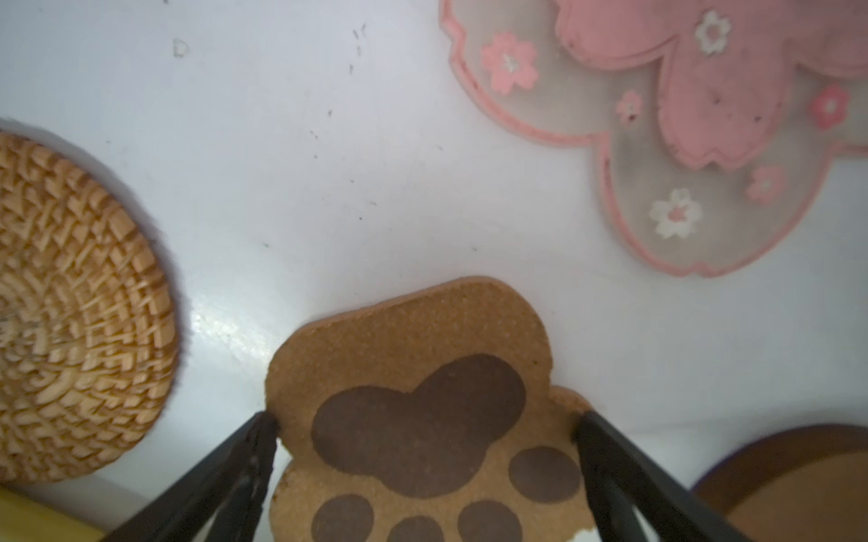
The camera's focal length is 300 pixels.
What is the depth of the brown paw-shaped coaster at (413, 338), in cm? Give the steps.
Actual size ≈ 9.8 cm
Edges: (277, 418), (588, 406)
Apparent size = √((588 - 277)² + (418 - 406)²) = 311 px
Distance from the camera = focal length × actual size / apparent size = 300 × 9.8 / 311 = 9.5 cm
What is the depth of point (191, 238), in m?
0.091
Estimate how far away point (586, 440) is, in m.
0.089
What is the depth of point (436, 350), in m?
0.090
